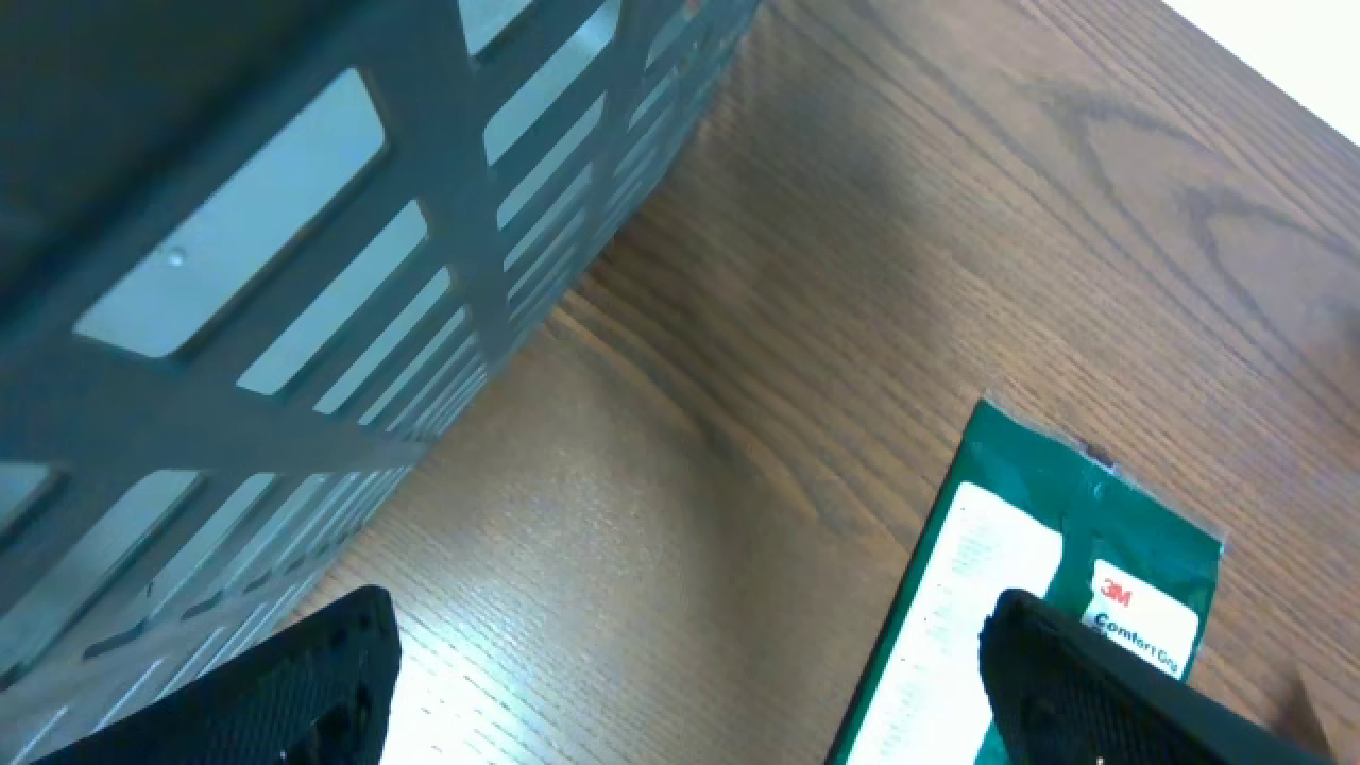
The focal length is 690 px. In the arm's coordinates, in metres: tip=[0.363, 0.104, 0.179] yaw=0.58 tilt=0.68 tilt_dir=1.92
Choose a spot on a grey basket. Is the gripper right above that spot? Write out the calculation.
Grey basket: pixel (281, 287)
Where the gripper would land: (592, 560)
Gap right in the image ≈ -0.042 m
Gap up in the image ≈ 0.032 m
Image right, in the arm's axes = (cos(yaw), sin(yaw)) = (cos(0.58), sin(0.58)) = (0.836, 0.548)
Image up, in the arm's axes = (-sin(yaw), cos(yaw)) = (-0.548, 0.836)
Move = gap right * image right + gap up * image up = -0.042 * (0.836, 0.548) + 0.032 * (-0.548, 0.836) = (-0.053, 0.004) m
Goal = tip + move = (0.363, 0.104) + (-0.053, 0.004) = (0.310, 0.108) m
Distance to move = sqrt((-0.053)^2 + 0.004^2) = 0.053 m
Lined up (within 0.02 m)? 0.053 >= 0.02, so no
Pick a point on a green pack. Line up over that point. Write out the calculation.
Green pack: pixel (1046, 523)
Where the gripper would land: (592, 560)
Gap right in the image ≈ 0.197 m
Gap up in the image ≈ 0.017 m
Image right, in the arm's axes = (cos(yaw), sin(yaw)) = (cos(0.58), sin(0.58)) = (0.836, 0.548)
Image up, in the arm's axes = (-sin(yaw), cos(yaw)) = (-0.548, 0.836)
Move = gap right * image right + gap up * image up = 0.197 * (0.836, 0.548) + 0.017 * (-0.548, 0.836) = (0.155, 0.122) m
Goal = tip + move = (0.363, 0.104) + (0.155, 0.122) = (0.518, 0.226) m
Distance to move = sqrt(0.155^2 + 0.122^2) = 0.197 m
Lined up before moving (within 0.02 m)? 0.197 >= 0.02, so no
